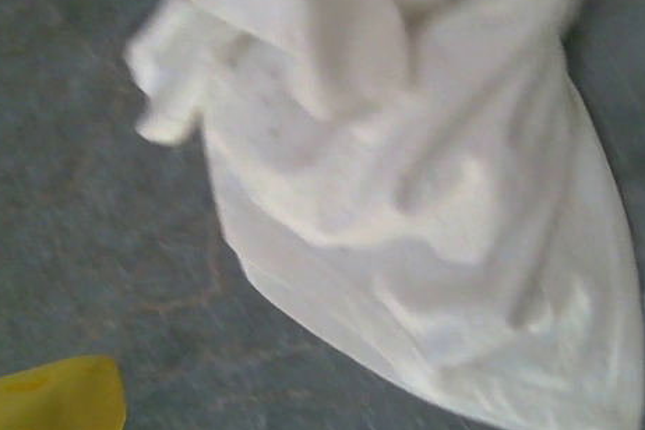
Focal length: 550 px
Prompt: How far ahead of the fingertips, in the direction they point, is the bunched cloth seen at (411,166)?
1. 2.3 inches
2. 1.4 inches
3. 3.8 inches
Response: 3. 3.8 inches

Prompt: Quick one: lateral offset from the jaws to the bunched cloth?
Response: Right 0.3 inches.

